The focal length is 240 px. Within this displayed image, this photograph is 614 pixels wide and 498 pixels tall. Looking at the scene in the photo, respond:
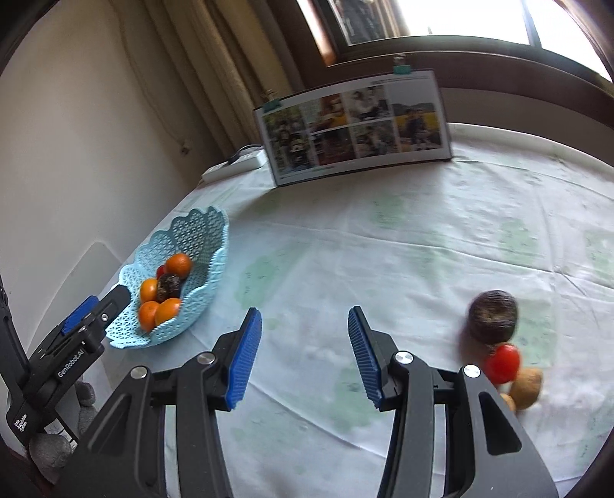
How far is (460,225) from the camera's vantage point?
20.0 centimetres

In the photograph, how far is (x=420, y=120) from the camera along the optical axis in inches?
10.68

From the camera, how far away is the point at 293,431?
12.8 cm

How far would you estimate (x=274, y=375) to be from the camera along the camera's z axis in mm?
165

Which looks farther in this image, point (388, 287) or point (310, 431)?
point (388, 287)

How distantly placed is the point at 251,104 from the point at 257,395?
0.807 metres

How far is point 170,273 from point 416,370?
28.4 cm

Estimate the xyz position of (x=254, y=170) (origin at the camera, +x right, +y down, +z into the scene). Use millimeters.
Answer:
(-115, -187, 504)

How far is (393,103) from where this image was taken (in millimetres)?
271

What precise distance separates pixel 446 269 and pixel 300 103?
0.307 meters

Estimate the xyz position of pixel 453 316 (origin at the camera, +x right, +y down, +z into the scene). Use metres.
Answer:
(0.110, 0.048, 0.146)

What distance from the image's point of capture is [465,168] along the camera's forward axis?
0.843 feet

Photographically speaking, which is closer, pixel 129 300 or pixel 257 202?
pixel 129 300

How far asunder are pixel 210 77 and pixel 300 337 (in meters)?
0.895

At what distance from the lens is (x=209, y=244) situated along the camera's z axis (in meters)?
0.302

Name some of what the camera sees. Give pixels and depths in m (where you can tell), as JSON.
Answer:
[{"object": "dark brown fruit", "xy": [492, 315], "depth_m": 0.115}, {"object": "photo board", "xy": [353, 122], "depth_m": 0.304}, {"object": "light blue lattice basket", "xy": [203, 238], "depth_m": 0.312}, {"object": "pale printed tablecloth", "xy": [383, 238], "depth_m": 0.227}, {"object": "red tomato", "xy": [503, 363]}]

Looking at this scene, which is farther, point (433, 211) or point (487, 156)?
point (487, 156)

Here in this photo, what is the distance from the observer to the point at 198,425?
0.045m
